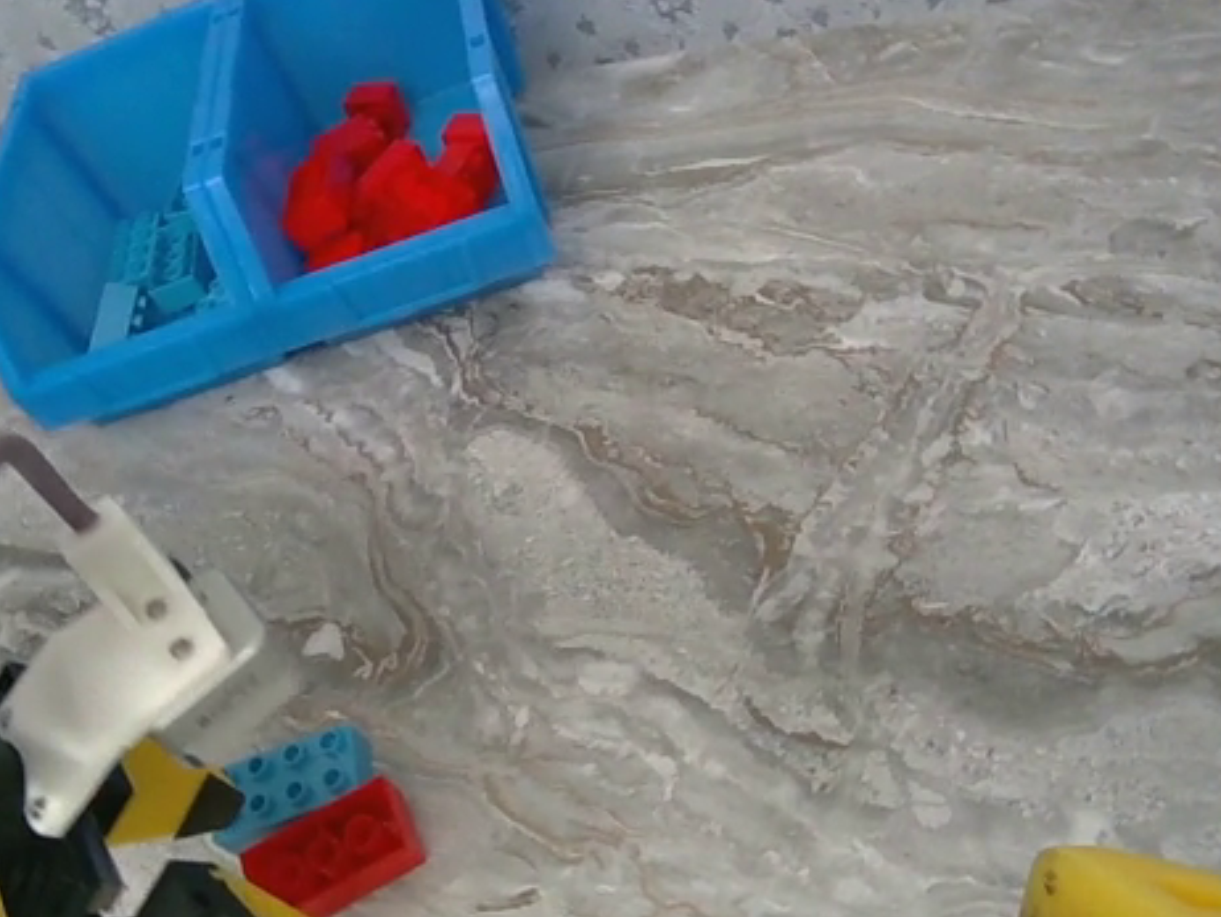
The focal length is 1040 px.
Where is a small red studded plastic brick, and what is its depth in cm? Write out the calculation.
Location: (379, 99)
Opposite edges: (351, 88), (409, 120)
Span in pixels = sqrt((409 - 351)^2 + (120 - 88)^2) = 66 px
Physical span: about 4.1 cm
Depth = focal length * physical span / span in pixels = 1040 * 4.1 / 66 = 64.6 cm
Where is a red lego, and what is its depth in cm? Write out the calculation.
Location: (350, 846)
Opposite edges: (312, 815), (357, 899)
Span in pixels = sqrt((357 - 312)^2 + (899 - 815)^2) = 95 px
Physical span: about 3.6 cm
Depth = focal length * physical span / span in pixels = 1040 * 3.6 / 95 = 39.4 cm
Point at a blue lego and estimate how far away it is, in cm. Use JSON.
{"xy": [284, 780], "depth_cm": 40.8}
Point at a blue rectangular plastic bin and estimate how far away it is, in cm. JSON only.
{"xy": [202, 104], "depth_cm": 54.9}
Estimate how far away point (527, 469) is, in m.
0.482
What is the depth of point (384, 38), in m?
0.646
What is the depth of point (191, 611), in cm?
27.0
